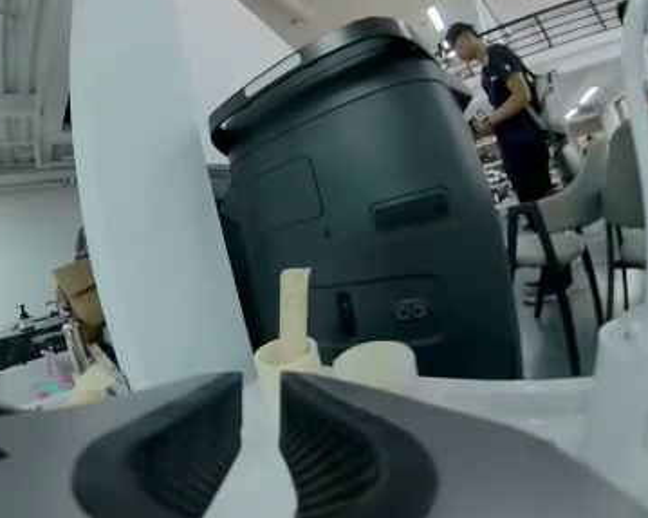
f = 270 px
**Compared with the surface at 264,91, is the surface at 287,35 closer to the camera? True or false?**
false

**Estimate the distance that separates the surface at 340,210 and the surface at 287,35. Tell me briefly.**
Best guess: 6055 mm.

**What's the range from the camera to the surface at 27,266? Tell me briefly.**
Depth: 2046 mm.

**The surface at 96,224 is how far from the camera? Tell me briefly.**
Somewhere near 374 mm.

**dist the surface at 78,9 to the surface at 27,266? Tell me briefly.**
~3395 mm

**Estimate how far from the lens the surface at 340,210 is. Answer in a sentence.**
The camera is 482 mm from the surface at 340,210.

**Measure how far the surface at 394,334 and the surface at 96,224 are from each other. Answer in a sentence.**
I get 567 mm.

